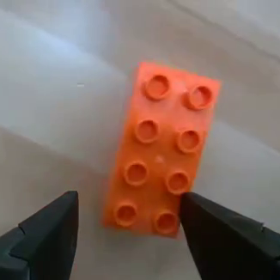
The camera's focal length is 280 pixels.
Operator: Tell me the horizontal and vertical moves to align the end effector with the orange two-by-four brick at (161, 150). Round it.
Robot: 1 centimetre right and 2 centimetres up.
